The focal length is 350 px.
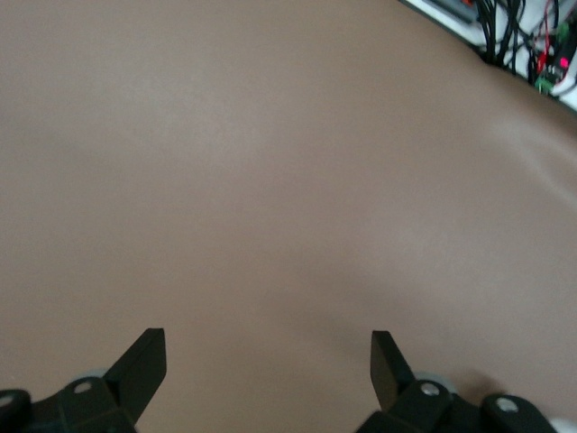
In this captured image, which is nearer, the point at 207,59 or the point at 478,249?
the point at 207,59

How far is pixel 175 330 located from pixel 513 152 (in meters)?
0.636

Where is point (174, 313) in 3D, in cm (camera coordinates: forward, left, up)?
(55.6, 18.6, -14.9)

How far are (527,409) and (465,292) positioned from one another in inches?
22.16

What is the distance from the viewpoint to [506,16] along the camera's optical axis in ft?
1.867

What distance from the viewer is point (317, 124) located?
22.25 inches

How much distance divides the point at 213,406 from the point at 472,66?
70.6 cm

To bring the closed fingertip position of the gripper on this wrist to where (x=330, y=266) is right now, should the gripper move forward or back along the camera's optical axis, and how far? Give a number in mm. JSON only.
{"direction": "forward", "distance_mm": 415}

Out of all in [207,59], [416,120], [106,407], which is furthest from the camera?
[416,120]

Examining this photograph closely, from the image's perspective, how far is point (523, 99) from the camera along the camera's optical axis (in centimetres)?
58.3

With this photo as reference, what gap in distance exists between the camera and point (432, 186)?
1.909 feet

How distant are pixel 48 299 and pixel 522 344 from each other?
0.794 m

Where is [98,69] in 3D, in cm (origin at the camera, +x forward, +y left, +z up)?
(52.4, 29.2, 22.9)

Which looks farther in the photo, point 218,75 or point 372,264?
point 372,264

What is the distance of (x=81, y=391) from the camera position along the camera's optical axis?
10.3cm

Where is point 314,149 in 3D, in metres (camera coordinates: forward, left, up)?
(0.566, -0.037, 0.115)

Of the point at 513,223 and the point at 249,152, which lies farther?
the point at 513,223

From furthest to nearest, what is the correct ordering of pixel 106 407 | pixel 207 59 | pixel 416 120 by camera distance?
pixel 416 120 → pixel 207 59 → pixel 106 407

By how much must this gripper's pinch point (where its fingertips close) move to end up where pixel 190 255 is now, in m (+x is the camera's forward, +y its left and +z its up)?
(0.388, 0.149, 0.006)

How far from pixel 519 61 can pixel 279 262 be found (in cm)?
52.3

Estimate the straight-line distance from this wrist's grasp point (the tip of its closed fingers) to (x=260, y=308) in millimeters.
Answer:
414

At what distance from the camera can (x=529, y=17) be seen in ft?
1.920

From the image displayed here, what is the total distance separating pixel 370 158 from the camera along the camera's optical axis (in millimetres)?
573

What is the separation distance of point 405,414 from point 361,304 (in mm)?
506

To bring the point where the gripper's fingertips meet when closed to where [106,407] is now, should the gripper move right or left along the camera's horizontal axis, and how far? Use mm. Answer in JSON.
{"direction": "left", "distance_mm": 39}

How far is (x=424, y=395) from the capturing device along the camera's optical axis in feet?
0.334

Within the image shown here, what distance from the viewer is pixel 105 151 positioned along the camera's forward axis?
53.1 cm
